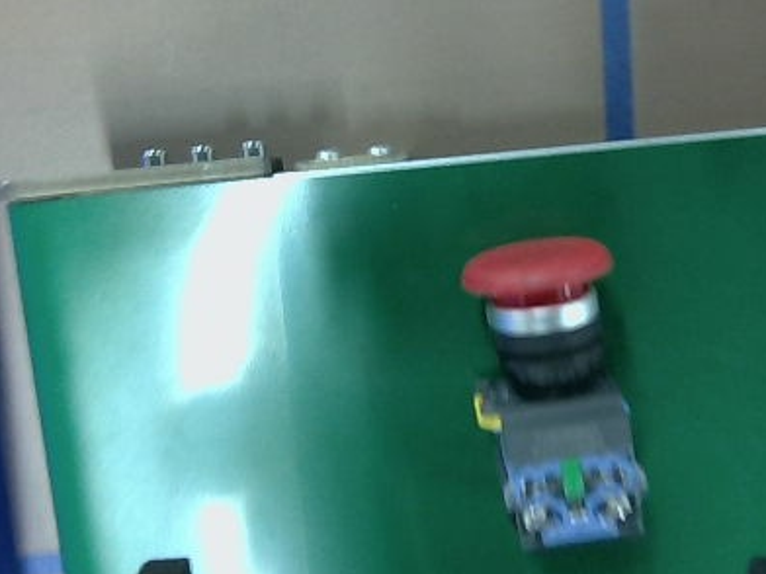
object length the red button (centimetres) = 4.1
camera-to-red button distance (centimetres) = 24.3
